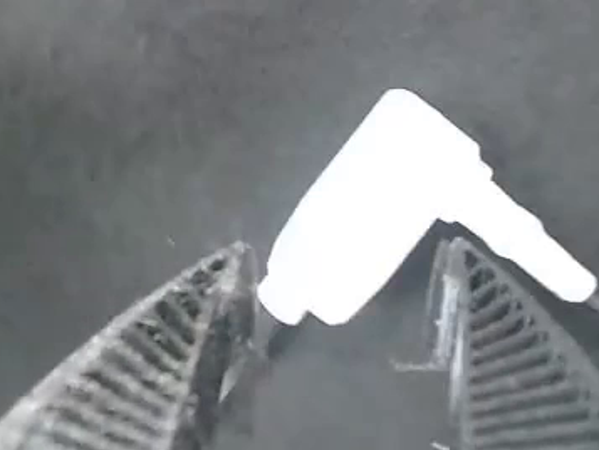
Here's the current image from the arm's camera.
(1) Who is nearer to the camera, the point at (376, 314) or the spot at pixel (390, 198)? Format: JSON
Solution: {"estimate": "spot at pixel (390, 198)"}
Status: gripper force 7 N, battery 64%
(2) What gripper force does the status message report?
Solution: 7 N
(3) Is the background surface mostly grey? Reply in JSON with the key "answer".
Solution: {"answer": "yes"}
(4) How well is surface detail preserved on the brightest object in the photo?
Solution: It is so overexposed that almost no surface detail can be seen.
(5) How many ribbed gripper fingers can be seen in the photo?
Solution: Two fingers
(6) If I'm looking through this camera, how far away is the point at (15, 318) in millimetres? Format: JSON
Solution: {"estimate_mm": 192}
